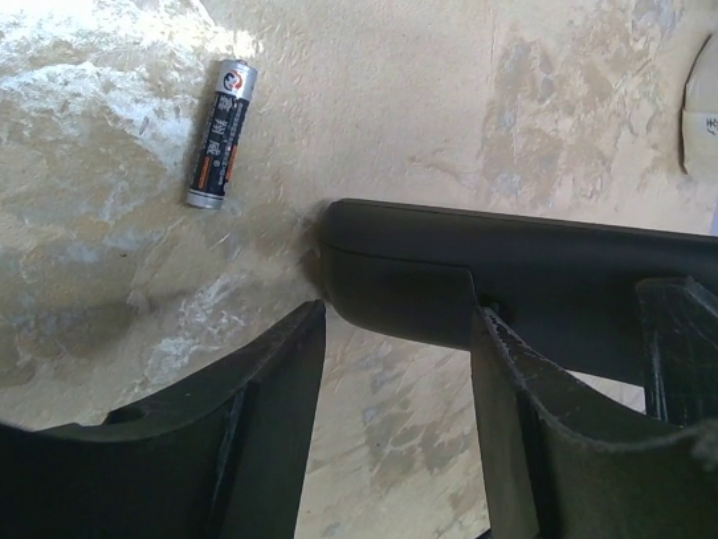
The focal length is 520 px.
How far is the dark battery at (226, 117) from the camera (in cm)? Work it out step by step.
True span ~ 4.2 cm
Endpoints: (203, 207), (241, 61)
Span in the image = sqrt((241 - 203)**2 + (207 - 61)**2) = 151 px
Depth = focal length * true span / span in the image = 520 * 4.2 / 151 = 14.5 cm
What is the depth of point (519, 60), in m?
0.246
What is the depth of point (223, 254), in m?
0.162
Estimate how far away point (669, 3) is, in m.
0.345
